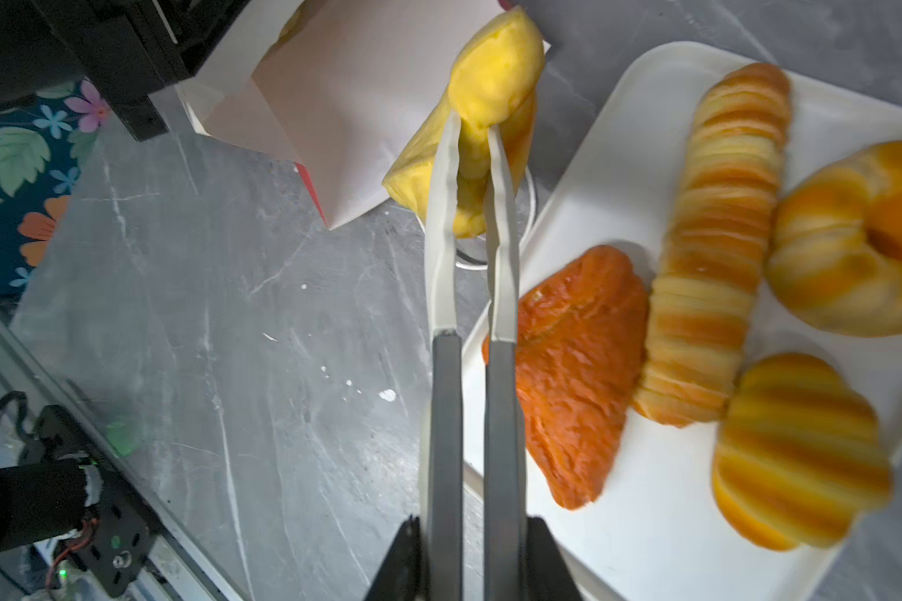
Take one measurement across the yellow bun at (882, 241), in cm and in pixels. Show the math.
Real size ≈ 8.6 cm
Opposite edges: (882, 144), (882, 336)
Size in pixels = 336 − 144 = 192 px
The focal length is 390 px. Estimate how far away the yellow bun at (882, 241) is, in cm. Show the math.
Distance from the camera = focal length × real size ÷ size in pixels = 390 × 8.6 ÷ 192 = 17.5 cm
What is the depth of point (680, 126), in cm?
25.6
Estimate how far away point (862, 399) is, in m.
0.184
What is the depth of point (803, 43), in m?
0.243
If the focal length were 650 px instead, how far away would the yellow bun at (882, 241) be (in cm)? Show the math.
Distance from the camera = focal length × real size ÷ size in pixels = 650 × 8.6 ÷ 192 = 29.1 cm
